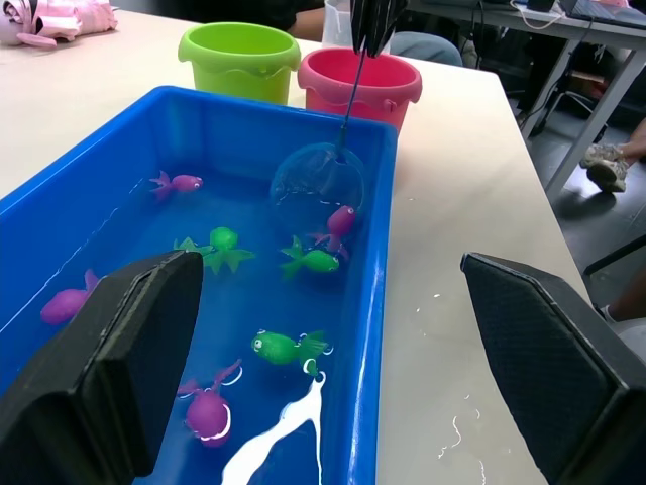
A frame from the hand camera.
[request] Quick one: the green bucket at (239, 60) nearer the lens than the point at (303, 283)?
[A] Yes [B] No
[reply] B
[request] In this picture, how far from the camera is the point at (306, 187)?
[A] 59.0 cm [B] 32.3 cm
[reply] B
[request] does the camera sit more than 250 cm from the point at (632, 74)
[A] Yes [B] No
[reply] B
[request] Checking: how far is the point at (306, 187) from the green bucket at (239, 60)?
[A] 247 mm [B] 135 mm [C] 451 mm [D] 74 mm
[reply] B
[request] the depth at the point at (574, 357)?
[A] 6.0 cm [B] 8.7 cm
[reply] A
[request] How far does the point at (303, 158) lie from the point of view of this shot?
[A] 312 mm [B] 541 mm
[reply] A
